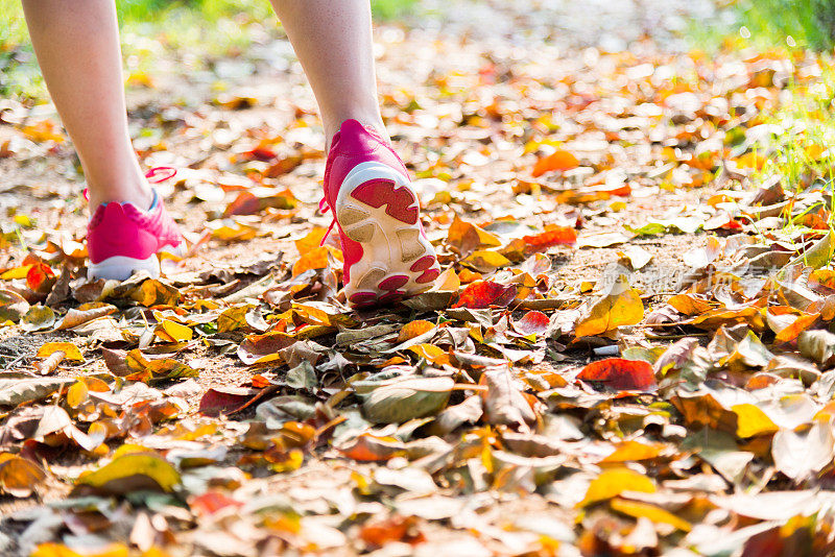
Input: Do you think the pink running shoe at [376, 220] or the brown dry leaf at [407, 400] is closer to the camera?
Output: brown dry leaf
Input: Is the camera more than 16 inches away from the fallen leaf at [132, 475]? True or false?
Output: True.
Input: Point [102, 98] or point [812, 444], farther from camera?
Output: point [102, 98]
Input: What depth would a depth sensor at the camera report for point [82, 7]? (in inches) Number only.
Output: 51.2
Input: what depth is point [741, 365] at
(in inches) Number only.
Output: 40.4
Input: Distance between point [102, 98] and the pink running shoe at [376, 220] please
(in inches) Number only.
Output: 16.7
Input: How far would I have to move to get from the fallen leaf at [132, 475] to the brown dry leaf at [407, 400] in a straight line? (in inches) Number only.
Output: 9.3
